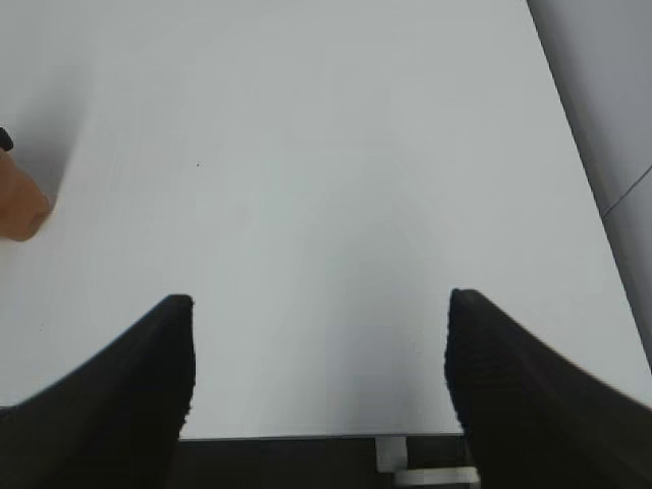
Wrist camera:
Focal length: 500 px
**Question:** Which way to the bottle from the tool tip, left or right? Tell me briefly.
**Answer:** My answer: left.

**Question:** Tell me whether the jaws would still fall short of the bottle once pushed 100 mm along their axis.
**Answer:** yes

